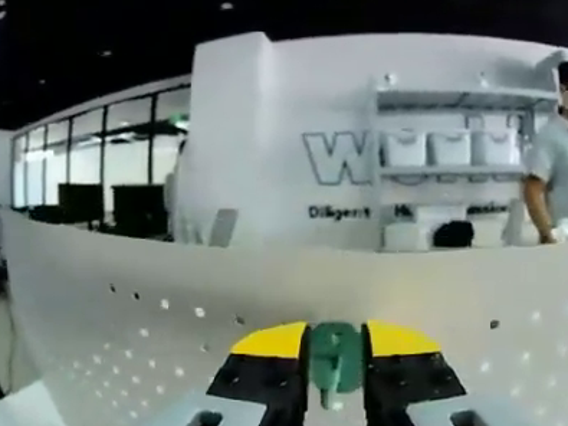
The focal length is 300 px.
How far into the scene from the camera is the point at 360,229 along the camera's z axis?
8.412ft

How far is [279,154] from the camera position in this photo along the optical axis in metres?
2.723

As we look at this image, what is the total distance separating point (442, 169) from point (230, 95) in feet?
6.145

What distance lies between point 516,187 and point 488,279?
2.812 m

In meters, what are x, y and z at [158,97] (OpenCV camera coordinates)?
(-1.721, -1.470, 3.621)

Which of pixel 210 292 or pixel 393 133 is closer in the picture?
pixel 210 292

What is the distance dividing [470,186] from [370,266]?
264.7 centimetres

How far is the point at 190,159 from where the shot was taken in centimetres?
267.4

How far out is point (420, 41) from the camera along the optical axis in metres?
2.223

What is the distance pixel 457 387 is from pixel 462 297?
0.070 metres

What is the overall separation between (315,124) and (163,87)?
7.514 feet

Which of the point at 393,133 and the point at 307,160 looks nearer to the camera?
the point at 393,133

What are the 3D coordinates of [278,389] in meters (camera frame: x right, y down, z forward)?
(-0.003, 0.043, 0.066)

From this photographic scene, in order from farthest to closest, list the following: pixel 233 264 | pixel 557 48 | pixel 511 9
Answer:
pixel 557 48 → pixel 511 9 → pixel 233 264

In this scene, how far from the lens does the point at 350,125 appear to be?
251.5 cm

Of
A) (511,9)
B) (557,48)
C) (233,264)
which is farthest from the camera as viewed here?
(557,48)

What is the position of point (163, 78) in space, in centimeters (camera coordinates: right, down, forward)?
(-158.7, -162.3, 337.2)

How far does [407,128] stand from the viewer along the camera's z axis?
2.352m

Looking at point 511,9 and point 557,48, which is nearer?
point 511,9

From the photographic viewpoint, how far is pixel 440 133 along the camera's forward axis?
1782 mm

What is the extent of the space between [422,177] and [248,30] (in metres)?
2.069

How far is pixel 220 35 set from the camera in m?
2.515

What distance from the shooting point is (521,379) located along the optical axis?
11.1cm
